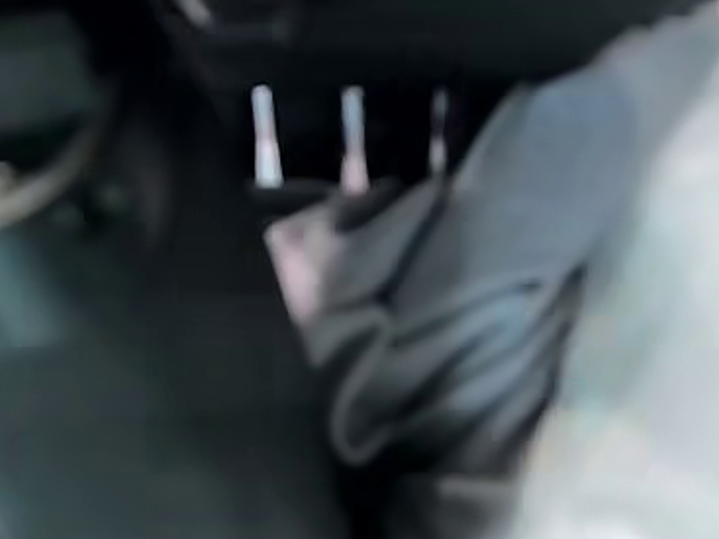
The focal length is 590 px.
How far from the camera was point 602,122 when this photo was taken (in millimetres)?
99

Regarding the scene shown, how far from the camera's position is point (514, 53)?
0.08m

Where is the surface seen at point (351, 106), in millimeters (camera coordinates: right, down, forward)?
(-1, -28, 100)

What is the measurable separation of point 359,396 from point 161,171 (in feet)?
0.20

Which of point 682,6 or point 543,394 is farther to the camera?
point 543,394

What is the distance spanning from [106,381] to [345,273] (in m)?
0.06

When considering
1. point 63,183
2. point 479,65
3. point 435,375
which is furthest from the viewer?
point 435,375

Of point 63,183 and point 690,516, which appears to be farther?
point 690,516

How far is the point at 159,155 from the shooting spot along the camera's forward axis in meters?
0.06

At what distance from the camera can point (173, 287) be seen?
0.07 metres

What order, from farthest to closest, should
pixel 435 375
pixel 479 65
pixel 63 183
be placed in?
pixel 435 375 > pixel 479 65 > pixel 63 183

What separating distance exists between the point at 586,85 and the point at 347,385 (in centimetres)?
6.5

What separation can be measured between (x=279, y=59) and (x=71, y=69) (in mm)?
29

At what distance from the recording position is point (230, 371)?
2.95 inches

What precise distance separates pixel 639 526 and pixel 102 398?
3.60 inches

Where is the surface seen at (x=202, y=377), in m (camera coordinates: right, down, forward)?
(-0.018, 0.012, 0.072)

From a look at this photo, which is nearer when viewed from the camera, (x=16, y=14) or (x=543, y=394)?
(x=16, y=14)

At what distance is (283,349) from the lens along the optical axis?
82mm

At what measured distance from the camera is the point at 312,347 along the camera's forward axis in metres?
0.10

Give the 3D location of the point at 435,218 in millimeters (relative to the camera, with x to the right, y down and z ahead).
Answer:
(14, -10, 108)

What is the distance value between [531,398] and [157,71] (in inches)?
3.70

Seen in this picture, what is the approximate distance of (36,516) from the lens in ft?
0.24

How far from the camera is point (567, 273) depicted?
0.12m
